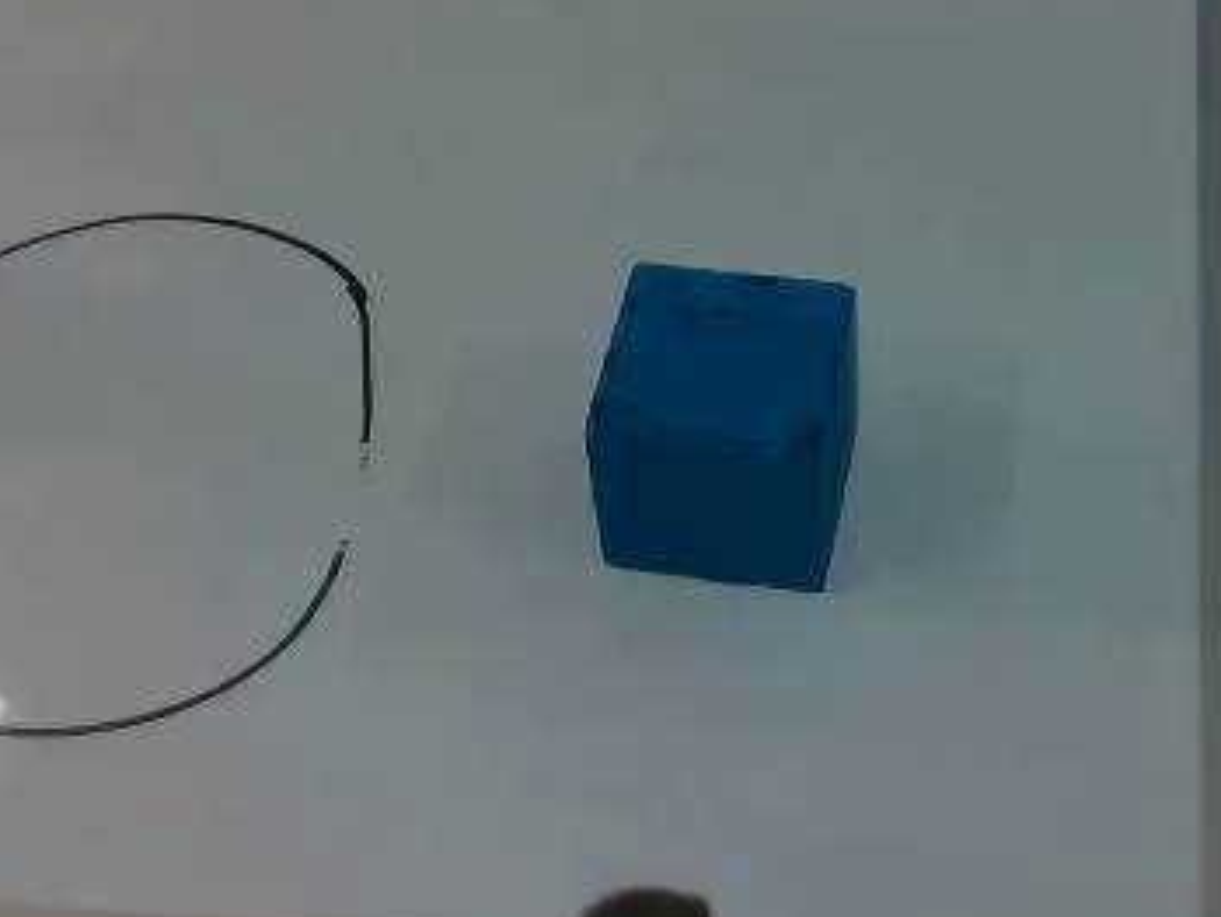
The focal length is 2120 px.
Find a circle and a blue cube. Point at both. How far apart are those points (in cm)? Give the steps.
Circle: at (71, 475), depth ≈ 49.7 cm
Blue cube: at (723, 427), depth ≈ 42.7 cm
Gap across the image ≈ 15.4 cm
Depth gap = 49.7 - 42.7 = 7.0 cm
Total distance = √(gap across the image² + depth gap²) = √(15.4² + 7.0²) = 16.9 cm
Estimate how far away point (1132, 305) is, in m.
0.516
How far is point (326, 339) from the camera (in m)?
0.521
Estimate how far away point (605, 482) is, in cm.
44.4
